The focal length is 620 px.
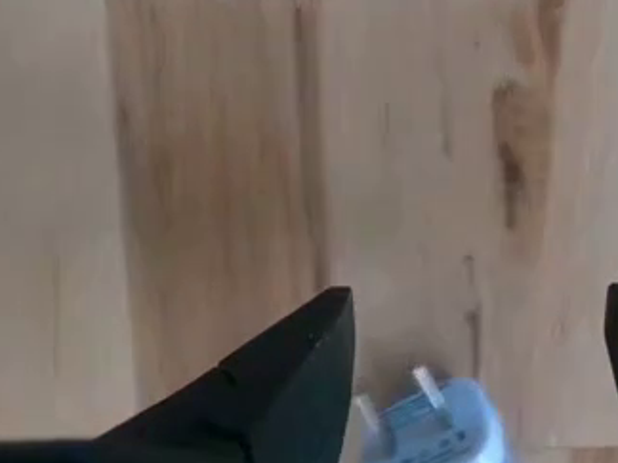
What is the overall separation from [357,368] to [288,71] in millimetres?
65

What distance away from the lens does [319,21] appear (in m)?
0.118

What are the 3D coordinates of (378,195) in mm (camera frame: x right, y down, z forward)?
(15, -7, 126)

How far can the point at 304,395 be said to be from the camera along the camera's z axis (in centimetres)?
7.7

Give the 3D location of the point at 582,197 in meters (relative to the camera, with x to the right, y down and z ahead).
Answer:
(0.057, -0.007, 0.122)

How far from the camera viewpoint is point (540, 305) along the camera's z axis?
0.129 m

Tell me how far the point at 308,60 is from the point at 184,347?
6.7 cm

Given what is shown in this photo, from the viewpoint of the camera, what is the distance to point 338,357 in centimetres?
9.2

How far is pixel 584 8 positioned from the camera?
0.111m

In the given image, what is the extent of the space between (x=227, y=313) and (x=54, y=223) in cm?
3.9

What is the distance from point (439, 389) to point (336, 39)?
75 millimetres

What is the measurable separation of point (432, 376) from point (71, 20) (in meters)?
0.101

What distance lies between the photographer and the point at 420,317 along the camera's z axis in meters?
0.133

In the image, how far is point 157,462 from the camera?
4.7cm

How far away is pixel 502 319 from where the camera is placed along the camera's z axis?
0.131 metres

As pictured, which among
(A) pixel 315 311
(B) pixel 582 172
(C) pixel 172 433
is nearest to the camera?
(C) pixel 172 433

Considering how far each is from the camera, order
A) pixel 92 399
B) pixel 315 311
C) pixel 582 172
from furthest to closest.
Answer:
1. pixel 92 399
2. pixel 582 172
3. pixel 315 311

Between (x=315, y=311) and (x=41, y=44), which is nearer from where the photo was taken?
(x=315, y=311)

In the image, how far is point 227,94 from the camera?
4.89 inches

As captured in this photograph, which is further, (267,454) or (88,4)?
(88,4)

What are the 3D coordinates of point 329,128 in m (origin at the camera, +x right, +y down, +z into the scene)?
(0.004, -0.021, 0.124)
